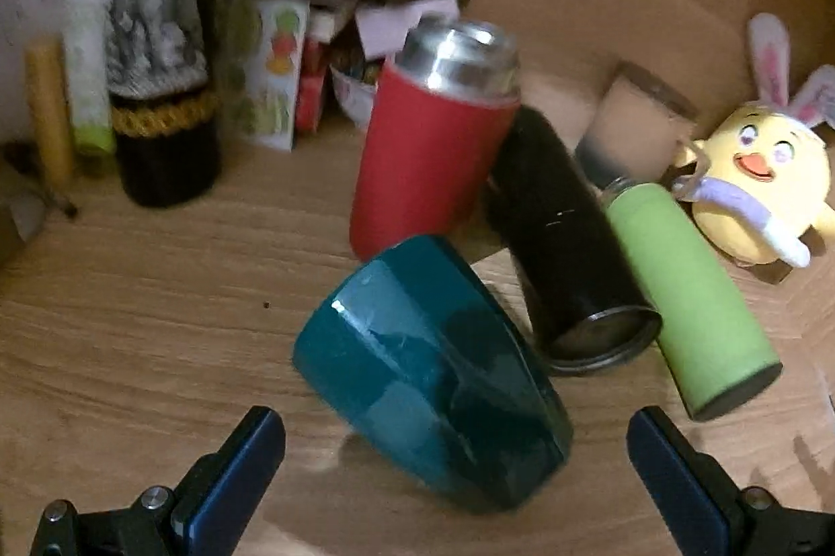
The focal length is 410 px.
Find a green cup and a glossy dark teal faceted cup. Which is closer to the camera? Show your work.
Green cup: at (716, 348), depth ~ 19.5 cm
Glossy dark teal faceted cup: at (409, 351), depth ~ 11.8 cm
Compare the depths: 11.8 < 19.5
Closer to the camera: glossy dark teal faceted cup
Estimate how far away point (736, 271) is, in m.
0.379
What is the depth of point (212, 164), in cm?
20.9
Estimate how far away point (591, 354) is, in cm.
21.3
